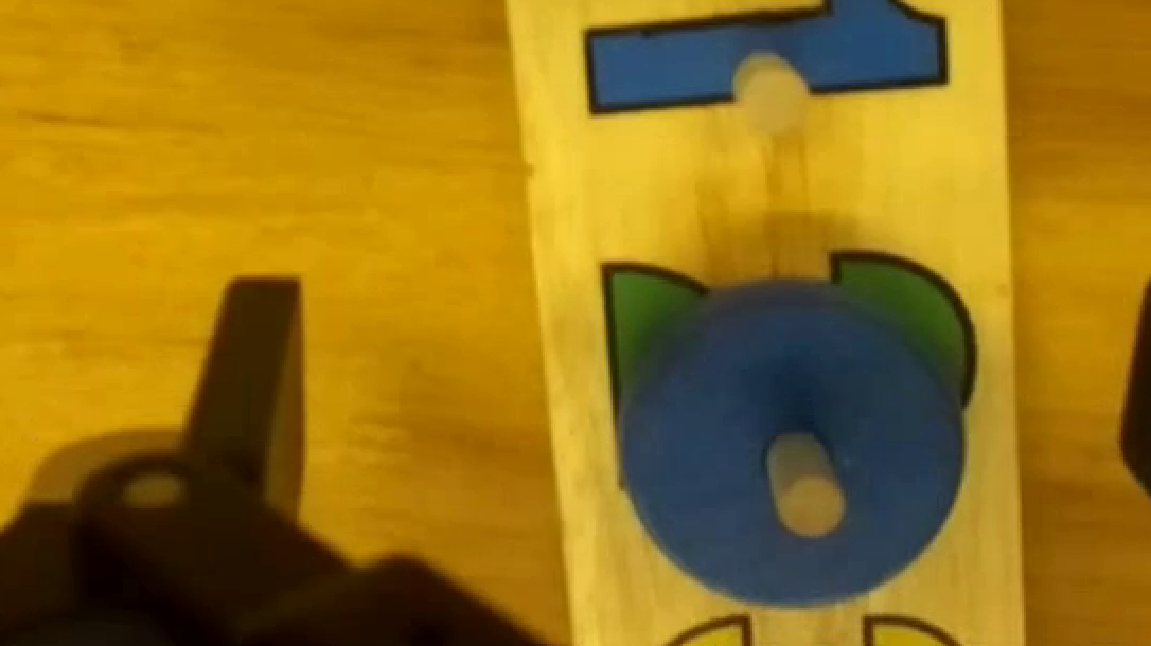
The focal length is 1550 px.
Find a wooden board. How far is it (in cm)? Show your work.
Location: (571, 174)
Opposite edges: (536, 292), (1011, 244)
Size in the image = √((1011 − 536)² + (292 − 244)²) = 477 px
Physical size ≈ 5.7 cm
Depth = focal length × physical size / size in the image = 1550 × 5.7 / 477 = 18.5 cm
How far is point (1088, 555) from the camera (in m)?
0.195
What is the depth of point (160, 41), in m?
0.190
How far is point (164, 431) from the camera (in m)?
0.201
